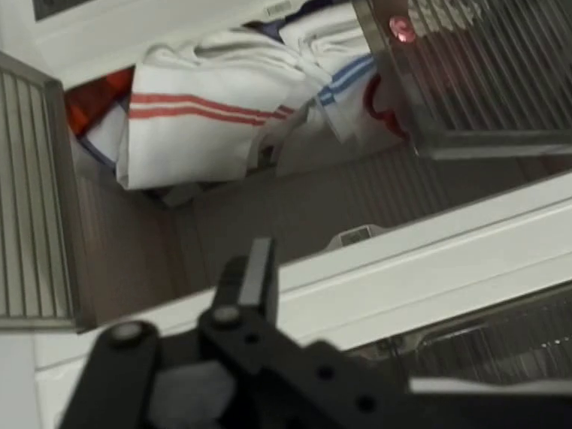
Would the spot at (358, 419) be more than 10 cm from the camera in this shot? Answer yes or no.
no

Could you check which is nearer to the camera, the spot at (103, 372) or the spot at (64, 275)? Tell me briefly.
The spot at (103, 372) is closest.

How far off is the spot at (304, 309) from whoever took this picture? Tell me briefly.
The camera is 34.2 cm from the spot at (304, 309).

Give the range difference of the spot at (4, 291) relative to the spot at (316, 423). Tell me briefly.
It's 25.4 cm farther away.

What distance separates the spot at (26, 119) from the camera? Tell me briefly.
Estimated at 40.9 cm.

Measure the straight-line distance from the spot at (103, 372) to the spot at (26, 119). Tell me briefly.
It comes to 35.7 cm.

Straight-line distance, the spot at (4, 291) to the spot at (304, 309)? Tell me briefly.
Around 17.9 cm.

